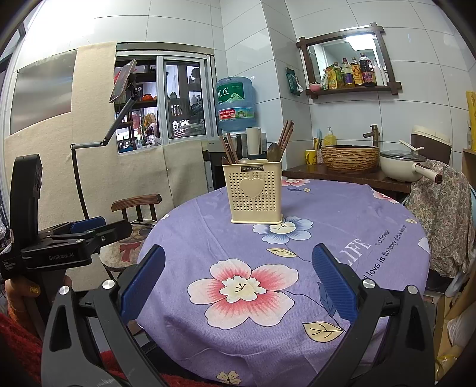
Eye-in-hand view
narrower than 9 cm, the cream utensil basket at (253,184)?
nope

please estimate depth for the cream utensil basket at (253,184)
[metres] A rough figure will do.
~0.43 m

